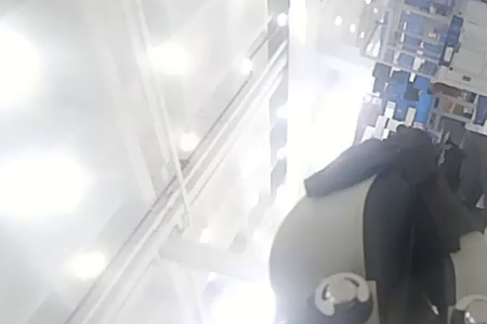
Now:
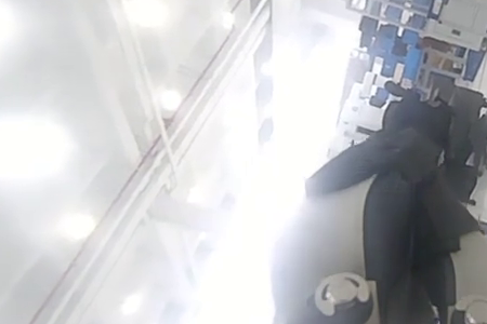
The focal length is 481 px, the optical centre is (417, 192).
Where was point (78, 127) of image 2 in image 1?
[97, 167]
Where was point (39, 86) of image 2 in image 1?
[62, 128]
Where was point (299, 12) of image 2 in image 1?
[314, 59]
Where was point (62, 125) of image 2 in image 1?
[81, 165]
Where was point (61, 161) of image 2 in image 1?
[78, 200]
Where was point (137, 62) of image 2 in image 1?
[158, 105]
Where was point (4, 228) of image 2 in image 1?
[18, 265]
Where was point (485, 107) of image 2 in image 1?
out of view
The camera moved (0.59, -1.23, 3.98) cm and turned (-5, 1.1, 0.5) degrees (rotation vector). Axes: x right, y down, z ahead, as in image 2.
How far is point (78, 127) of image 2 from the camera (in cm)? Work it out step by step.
In image 1: (97, 167)
Lens distortion: small
With the camera's turn undone = (97, 167) rotated by (5, -1.1, -0.5) degrees = (80, 127)
Shift in x = 80 - 78 = 2 px, too small to triangulate
Estimated depth: about 937.8 cm
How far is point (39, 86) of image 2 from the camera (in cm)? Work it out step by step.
In image 1: (62, 128)
Lens distortion: small
With the camera's turn undone = (62, 128) rotated by (5, -1.1, -0.5) degrees = (41, 87)
Shift in x = 41 - 39 = 2 px, too small to triangulate
Estimated depth: about 835.9 cm
